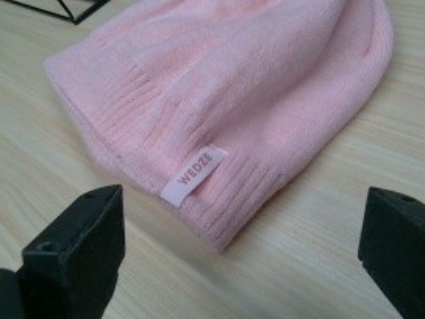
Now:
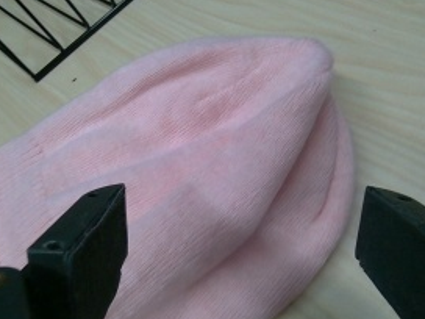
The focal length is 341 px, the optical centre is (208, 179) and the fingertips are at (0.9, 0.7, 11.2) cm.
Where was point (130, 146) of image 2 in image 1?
[193, 25]
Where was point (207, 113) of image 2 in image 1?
out of view
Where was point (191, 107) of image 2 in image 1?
out of view
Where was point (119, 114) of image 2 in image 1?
[177, 10]
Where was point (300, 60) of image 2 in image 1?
out of view
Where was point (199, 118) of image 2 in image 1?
[251, 1]
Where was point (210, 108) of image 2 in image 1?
out of view
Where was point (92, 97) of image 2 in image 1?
out of view
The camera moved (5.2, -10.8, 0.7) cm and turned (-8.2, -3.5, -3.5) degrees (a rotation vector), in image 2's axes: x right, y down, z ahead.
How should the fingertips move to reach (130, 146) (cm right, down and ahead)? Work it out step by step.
Same point in image 1: (193, 25)
Lens distortion: small
Corrected for the turn = (193, 25) rotated by (8.2, 3.5, 3.5) degrees = (225, -38)
Shift in y = -38 - 146 = -184 px
Pixels from centre = -38 - 179 = -217 px
Depth = (focal length × move down - pixels from centre × move ahead) / shift = (341 × (-10.8) - (-217) × 0.7) / (-184) = (-3682.8 - (-151.9)) / (-184) = -3530.9 / (-184) = 19.2 cm
Right of the camera = (x - centre x) × depth / focal length = (130 - 208) × 19.2 / 341 = -4.4 cm
Down from the camera = (y - centre y) × depth / focal length = (146 - 179) × 19.2 / 341 = -1.9 cm
From the fingertips = (right, down, depth) - fingertips = (-4.4, -1.9, 19.2) - (0.9, 0.7, 11.2) = (-5.3, -2.6, 8.0) cm
Between the fingers? no
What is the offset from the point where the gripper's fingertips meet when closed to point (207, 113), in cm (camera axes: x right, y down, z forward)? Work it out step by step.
Same point in image 1: out of view, so can't triangulate
Estimated depth ≈ 18.6 cm
Right of the camera = (x - centre x) × depth / focal length = (207 - 208) × 18.6 / 341 = -0.1 cm
Down from the camera = (y - centre y) × depth / focal length = (113 - 179) × 18.6 / 341 = -3.6 cm
From the fingertips = (right, down, depth) - fingertips = (-0.1, -3.6, 18.6) - (0.9, 0.7, 11.2) = (-1.0, -4.3, 7.4) cm
Between the fingers? no
